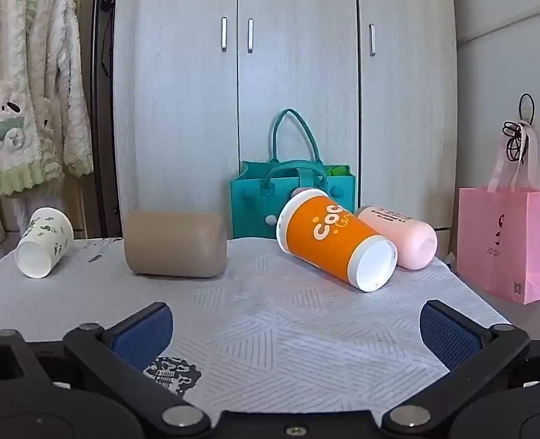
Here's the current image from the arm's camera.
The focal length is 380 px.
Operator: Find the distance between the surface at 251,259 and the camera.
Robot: 0.483 meters.
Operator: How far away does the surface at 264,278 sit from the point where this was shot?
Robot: 0.425 meters.
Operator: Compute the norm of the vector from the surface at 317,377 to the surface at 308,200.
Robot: 0.246 meters.
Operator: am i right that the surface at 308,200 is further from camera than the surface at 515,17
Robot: Nope.
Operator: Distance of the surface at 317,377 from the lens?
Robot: 0.255 meters.
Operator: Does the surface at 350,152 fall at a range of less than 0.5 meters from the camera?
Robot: Nope.
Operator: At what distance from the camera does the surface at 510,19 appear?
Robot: 0.795 meters.
